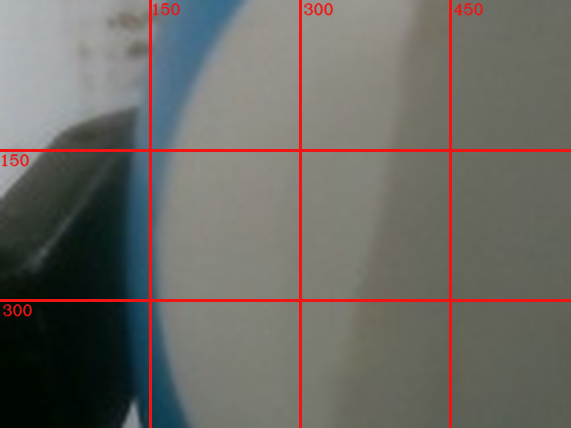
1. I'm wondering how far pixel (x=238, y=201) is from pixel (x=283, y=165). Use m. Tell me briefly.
My estimate is 0.005 m.
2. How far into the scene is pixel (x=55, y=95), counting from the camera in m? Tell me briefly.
It's 0.327 m away.
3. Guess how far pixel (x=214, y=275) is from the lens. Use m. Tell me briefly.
Maybe 0.075 m.
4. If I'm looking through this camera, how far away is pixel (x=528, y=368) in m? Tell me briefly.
0.067 m.
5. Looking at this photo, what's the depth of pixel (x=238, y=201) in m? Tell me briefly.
About 0.074 m from the camera.
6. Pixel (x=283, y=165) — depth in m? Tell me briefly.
That's 0.071 m.
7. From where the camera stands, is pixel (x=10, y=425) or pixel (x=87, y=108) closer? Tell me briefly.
Pixel (x=10, y=425) is closer to the camera.
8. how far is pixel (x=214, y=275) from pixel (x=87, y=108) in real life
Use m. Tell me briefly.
It's about 0.262 m.
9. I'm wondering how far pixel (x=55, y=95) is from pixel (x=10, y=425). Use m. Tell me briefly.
Close to 0.262 m.
